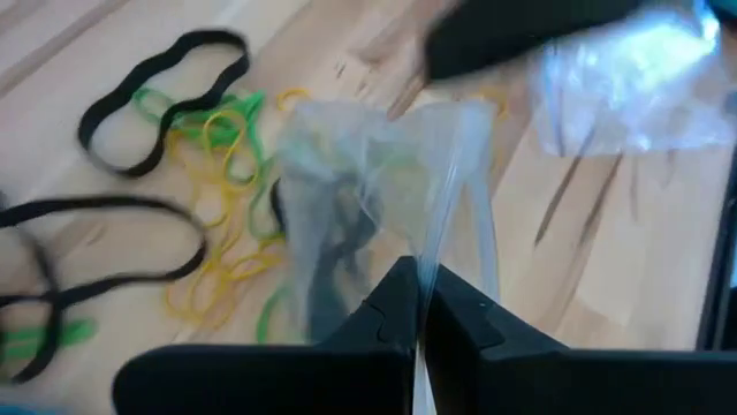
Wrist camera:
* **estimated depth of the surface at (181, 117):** 26.8 centimetres
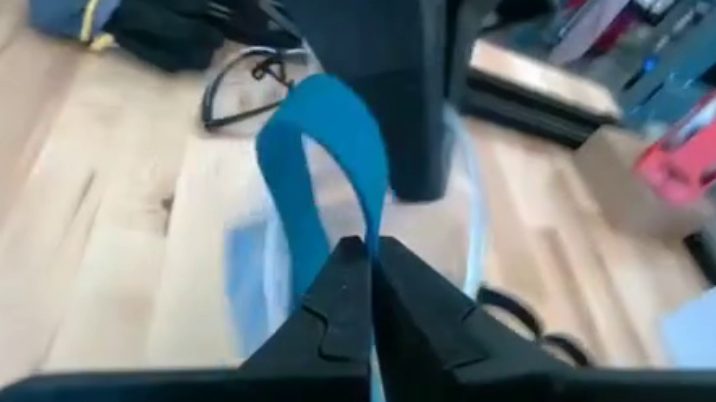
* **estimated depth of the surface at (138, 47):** 40.3 centimetres
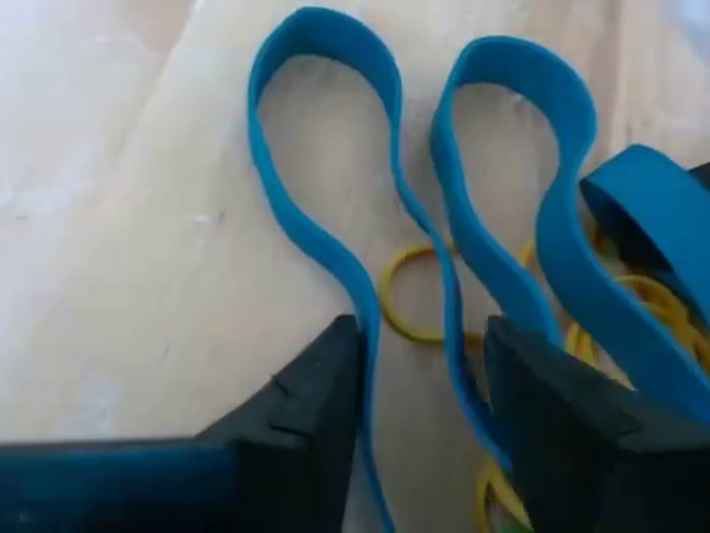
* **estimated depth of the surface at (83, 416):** 8.8 centimetres
